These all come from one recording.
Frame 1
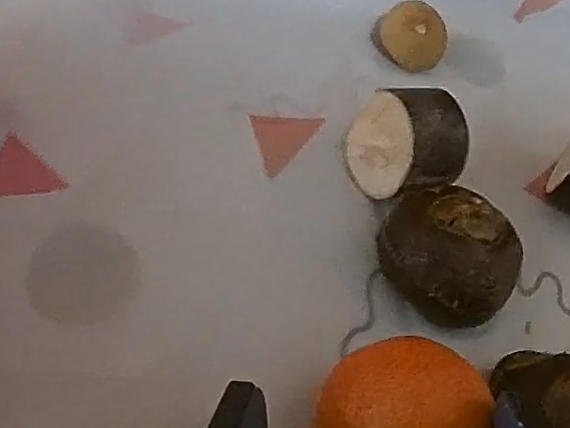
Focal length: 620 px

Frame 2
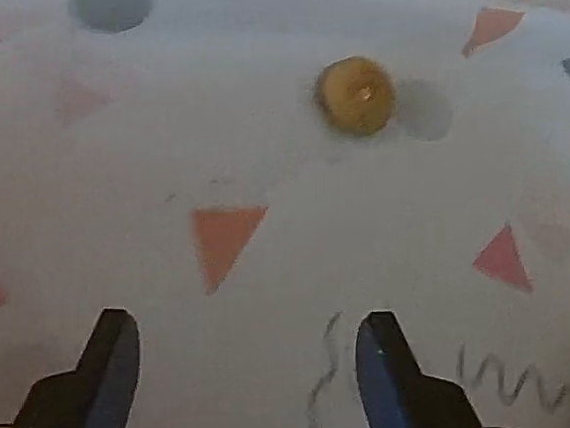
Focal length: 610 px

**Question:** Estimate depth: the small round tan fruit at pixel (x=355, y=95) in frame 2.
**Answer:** around 21.4 cm

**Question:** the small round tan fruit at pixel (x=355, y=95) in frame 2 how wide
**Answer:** around 2.8 cm

